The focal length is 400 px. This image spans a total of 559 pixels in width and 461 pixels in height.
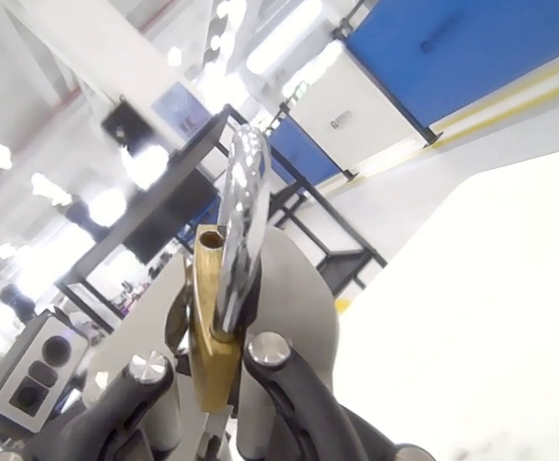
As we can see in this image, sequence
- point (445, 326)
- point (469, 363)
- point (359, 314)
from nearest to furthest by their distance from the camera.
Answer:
point (469, 363) < point (445, 326) < point (359, 314)

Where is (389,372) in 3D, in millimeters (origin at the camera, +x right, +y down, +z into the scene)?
(120, 155, 447)

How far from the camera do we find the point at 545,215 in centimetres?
47.6

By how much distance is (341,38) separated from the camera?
10.328 feet

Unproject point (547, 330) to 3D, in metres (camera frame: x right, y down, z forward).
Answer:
(0.217, 0.081, 0.344)

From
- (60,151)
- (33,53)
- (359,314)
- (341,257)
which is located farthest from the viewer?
(60,151)

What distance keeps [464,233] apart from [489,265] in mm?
109

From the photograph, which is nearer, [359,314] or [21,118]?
[359,314]

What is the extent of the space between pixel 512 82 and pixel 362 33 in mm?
1041

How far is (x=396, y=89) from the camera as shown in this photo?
10.647 ft

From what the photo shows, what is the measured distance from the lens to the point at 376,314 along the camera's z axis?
0.580 metres

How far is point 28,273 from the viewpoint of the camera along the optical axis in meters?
5.115

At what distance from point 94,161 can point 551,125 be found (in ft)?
15.841

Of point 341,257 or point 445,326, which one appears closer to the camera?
point 445,326

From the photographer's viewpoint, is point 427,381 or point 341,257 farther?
point 341,257

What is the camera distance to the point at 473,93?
2815 millimetres

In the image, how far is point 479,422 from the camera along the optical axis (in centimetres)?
31.4

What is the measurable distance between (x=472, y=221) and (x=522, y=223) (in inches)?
3.87

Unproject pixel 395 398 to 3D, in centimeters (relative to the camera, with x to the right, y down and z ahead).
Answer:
(11.5, 16.7, 40.3)

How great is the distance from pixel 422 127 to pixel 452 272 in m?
2.940

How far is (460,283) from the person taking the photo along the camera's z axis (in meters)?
0.491

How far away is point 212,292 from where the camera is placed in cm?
10.2

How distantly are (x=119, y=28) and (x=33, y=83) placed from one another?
1.872 metres
